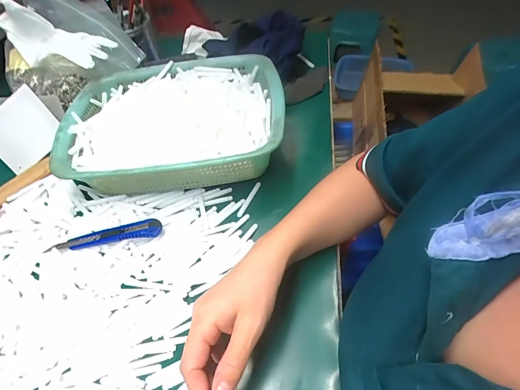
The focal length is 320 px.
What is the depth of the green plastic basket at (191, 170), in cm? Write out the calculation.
Endpoints: (53, 140), (285, 113)
True size ≈ 33.2 cm
Apparent size = √((285 − 53)² + (140 − 113)²) = 234 px
Distance from the camera = focal length × true size ÷ apparent size = 320 × 33.2 ÷ 234 = 45.4 cm
